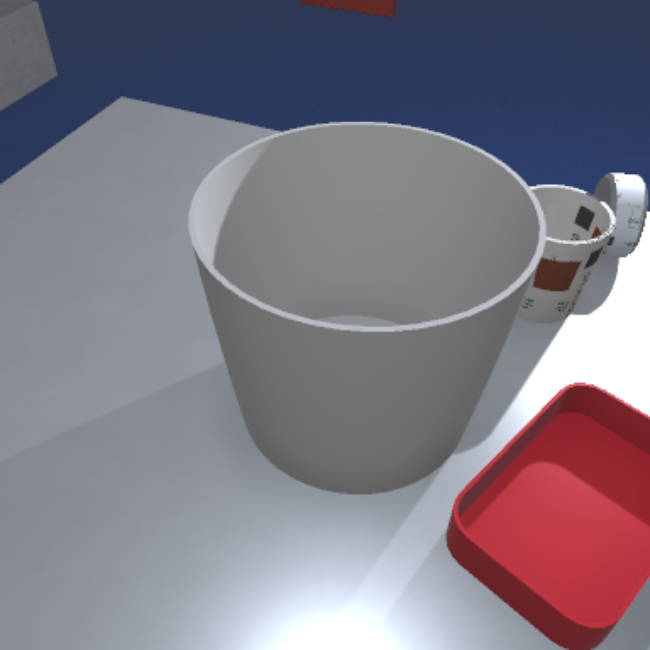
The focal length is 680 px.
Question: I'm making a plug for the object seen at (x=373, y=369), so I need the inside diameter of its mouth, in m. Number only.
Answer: 0.225

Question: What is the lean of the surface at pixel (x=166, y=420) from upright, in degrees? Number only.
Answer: 90

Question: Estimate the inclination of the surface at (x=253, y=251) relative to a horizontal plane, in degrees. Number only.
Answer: 84

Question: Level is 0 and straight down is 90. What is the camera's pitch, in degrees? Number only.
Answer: 45

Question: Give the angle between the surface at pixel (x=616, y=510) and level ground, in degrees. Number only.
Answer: 0

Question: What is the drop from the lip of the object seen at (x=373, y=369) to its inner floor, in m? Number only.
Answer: 0.189

